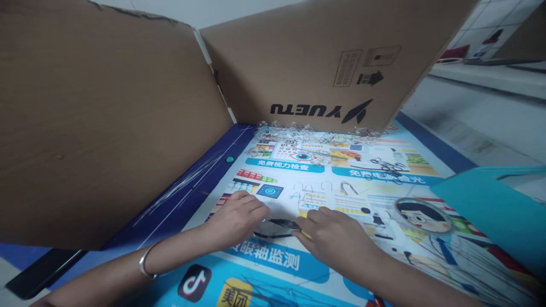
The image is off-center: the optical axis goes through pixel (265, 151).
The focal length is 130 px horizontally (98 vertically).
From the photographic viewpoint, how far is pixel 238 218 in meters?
0.205

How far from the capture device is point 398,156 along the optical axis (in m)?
0.413

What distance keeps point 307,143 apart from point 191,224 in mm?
467

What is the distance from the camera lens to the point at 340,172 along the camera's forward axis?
1.245 ft

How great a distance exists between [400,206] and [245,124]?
69.4 cm

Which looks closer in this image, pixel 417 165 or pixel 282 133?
pixel 417 165

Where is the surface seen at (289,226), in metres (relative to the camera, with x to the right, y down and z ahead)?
(0.043, 0.175, 0.238)

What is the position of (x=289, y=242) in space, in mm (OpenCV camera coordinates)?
(45, 223, 250)

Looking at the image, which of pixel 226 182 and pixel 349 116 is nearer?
pixel 226 182

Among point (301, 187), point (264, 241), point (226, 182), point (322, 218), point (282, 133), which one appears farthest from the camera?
point (282, 133)

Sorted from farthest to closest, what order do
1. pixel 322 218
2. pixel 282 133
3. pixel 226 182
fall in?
1. pixel 282 133
2. pixel 226 182
3. pixel 322 218

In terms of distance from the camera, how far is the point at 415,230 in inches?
9.78

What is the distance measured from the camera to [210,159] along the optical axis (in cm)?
50.0

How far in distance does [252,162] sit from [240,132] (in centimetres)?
27.8

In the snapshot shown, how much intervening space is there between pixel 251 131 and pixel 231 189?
1.299 ft

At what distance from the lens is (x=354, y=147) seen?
1.530ft

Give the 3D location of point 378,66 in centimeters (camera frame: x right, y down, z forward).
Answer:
(29.9, -29.9, 35.4)

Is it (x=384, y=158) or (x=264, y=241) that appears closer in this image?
(x=264, y=241)

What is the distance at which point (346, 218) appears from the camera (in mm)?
200

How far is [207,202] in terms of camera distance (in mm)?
338

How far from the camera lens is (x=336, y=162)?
415mm

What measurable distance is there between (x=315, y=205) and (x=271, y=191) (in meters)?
0.110

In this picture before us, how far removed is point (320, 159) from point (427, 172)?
0.265 m
